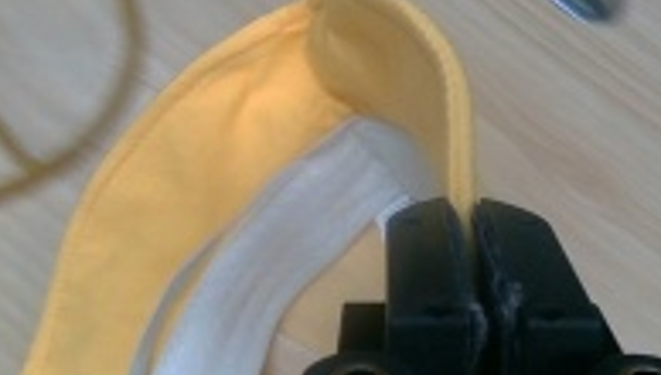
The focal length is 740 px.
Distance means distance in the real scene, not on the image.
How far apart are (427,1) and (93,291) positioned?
0.206m

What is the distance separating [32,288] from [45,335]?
0.020 meters

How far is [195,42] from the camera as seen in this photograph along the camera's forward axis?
1.045 ft

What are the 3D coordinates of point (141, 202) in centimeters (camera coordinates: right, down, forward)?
(-6.3, 0.6, 25.7)

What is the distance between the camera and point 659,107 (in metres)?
0.354

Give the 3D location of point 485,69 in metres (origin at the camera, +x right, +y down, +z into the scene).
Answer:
(0.073, -0.054, 0.343)

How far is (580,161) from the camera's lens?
0.327 meters

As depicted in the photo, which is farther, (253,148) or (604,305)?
(604,305)

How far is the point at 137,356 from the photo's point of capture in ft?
0.803

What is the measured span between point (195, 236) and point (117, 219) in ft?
0.087

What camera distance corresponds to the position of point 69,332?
0.244 meters

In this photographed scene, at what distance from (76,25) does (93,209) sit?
0.094 metres

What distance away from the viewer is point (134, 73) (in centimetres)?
30.5

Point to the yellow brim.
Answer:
[178, 144]

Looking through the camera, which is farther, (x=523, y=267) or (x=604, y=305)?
(x=604, y=305)

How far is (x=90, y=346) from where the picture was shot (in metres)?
0.244

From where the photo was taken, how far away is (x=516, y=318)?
0.256ft
